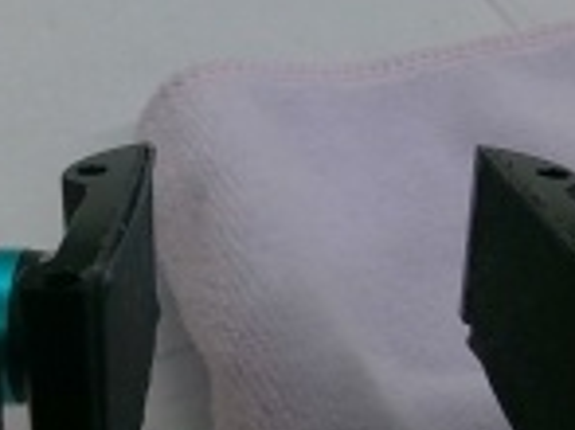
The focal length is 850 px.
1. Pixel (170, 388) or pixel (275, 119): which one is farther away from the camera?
Pixel (275, 119).
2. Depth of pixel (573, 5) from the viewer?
About 0.195 metres.
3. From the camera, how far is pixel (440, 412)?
About 0.112 metres.
